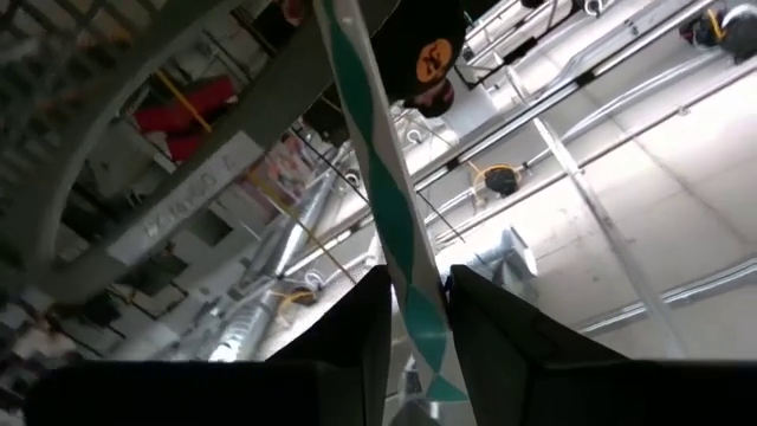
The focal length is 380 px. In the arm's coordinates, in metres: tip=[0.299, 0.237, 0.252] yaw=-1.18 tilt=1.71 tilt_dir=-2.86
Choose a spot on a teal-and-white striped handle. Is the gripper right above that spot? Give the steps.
Teal-and-white striped handle: pixel (396, 225)
Where the gripper would land: (392, 258)
Error right in the image ≈ 0.008 m
Error up in the image ≈ 0.000 m
Image right, in the arm's axes = (cos(yaw), sin(yaw)) = (cos(-1.18), sin(-1.18)) = (0.381, -0.925)
Image up, in the arm's axes = (-sin(yaw), cos(yaw)) = (0.925, 0.381)
Move = error right × image right + error up × image up = 0.008 × (0.381, -0.925) + 0.000 × (0.925, 0.381) = (0.003, -0.007) m
Goal = tip + move = (0.299, 0.237) + (0.003, -0.007) = (0.302, 0.230) m
Length of the move = √(0.003² + (-0.007)²) = 0.008 m
Lined up (within 0.02 m)? 0.008 < 0.02, so yes
